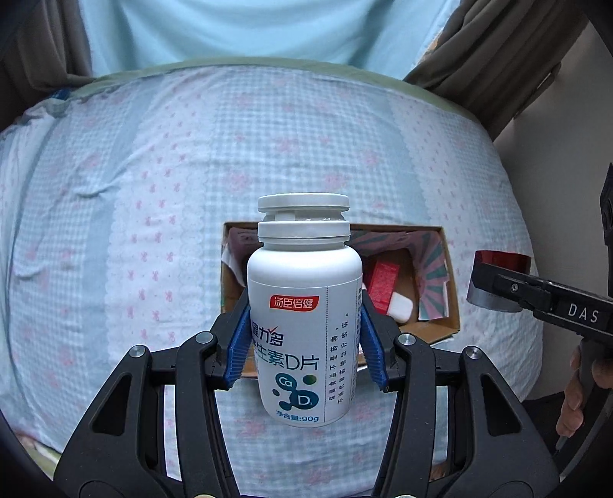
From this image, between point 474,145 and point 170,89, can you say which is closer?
point 170,89

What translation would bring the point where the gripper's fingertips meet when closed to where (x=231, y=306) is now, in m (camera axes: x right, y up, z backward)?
(-0.083, -0.043, -0.110)

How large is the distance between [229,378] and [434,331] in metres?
0.311

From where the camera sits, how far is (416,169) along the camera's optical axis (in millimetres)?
458

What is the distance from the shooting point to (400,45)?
611 millimetres

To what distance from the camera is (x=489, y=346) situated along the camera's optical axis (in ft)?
1.182

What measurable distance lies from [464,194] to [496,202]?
15.1cm

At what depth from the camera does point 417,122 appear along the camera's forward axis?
51.4cm

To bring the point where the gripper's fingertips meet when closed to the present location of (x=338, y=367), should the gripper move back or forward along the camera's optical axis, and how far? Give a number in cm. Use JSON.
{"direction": "back", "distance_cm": 5.5}

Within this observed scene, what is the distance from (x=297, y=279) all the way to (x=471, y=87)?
3.144 feet

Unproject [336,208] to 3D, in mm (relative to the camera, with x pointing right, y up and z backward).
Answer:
(10, 9, -82)

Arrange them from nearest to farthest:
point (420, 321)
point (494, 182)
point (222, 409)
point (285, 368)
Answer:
1. point (285, 368)
2. point (222, 409)
3. point (420, 321)
4. point (494, 182)

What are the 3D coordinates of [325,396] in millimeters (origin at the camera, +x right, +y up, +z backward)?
(7, -62, -75)

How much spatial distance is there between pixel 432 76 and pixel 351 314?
0.858m

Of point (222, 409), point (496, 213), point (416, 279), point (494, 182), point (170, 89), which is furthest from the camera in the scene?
point (494, 182)

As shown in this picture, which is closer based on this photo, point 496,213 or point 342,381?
point 342,381

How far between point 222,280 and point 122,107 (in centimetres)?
50.6

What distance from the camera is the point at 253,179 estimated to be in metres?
0.372

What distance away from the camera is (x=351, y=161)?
42.4 cm

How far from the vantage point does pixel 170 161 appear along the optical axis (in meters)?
0.350

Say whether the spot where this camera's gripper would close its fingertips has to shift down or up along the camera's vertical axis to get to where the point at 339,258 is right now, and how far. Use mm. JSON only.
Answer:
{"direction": "up", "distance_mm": 27}

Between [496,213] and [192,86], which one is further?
[496,213]

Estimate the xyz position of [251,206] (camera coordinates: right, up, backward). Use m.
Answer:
(-0.086, 0.044, -0.356)

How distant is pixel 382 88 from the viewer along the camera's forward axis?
525 mm

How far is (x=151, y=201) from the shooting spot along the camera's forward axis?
32.3 cm

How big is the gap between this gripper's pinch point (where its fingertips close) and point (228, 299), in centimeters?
13.9

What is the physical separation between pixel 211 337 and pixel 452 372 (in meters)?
0.082
